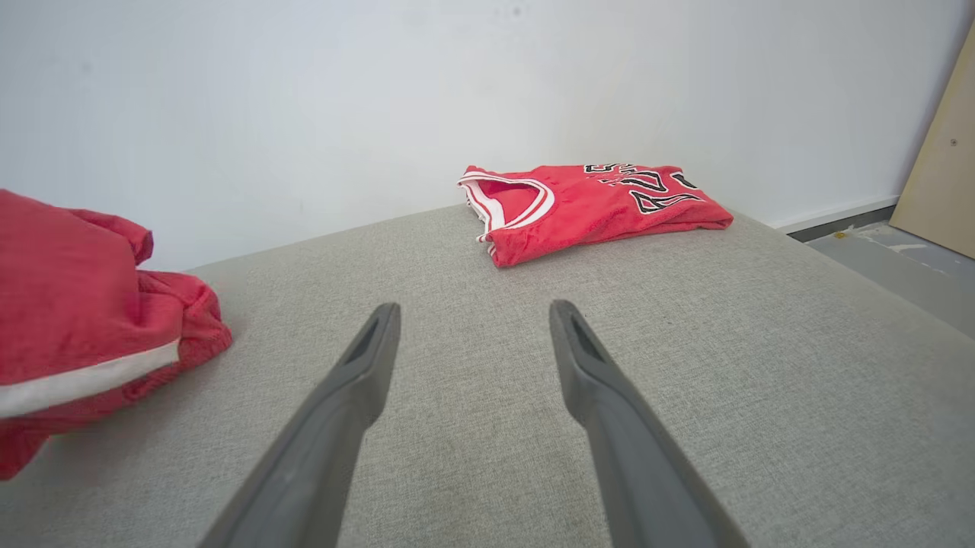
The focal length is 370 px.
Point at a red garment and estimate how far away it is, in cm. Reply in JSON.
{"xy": [550, 208], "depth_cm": 32.7}
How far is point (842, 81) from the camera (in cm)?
64.4
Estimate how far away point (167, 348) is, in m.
0.22
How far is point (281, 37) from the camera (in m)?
0.47
